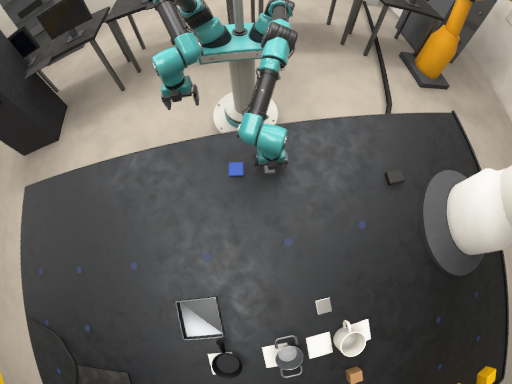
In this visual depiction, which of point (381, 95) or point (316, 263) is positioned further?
point (381, 95)

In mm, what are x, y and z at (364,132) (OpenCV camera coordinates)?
(496, -272, 972)

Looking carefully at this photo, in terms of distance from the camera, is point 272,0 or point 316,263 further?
point 272,0

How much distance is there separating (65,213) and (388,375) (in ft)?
5.269

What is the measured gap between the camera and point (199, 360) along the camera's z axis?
0.692 m

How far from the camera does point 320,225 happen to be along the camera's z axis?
847 millimetres

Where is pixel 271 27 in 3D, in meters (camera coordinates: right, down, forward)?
(0.051, -0.546, 0.647)

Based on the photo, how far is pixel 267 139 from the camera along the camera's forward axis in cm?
67.0

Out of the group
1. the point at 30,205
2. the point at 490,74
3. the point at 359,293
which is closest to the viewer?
the point at 359,293

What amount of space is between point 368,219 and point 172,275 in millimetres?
780

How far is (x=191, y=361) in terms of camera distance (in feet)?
2.263

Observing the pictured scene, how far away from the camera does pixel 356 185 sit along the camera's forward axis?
2.936ft

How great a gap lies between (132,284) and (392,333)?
1046mm

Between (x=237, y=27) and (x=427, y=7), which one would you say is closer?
(x=237, y=27)

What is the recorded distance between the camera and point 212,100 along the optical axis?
1.967m

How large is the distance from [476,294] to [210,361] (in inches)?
49.92

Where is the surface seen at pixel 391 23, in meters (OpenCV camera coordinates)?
(2.072, -2.577, 2.516)

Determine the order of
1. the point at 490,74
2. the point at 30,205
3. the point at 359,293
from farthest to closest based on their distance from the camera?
the point at 490,74
the point at 30,205
the point at 359,293

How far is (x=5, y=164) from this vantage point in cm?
183.6

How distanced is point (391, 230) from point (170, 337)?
3.138ft

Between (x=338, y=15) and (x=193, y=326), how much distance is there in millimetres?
3685

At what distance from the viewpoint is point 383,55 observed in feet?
7.305

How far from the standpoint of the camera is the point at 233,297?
2.527 ft
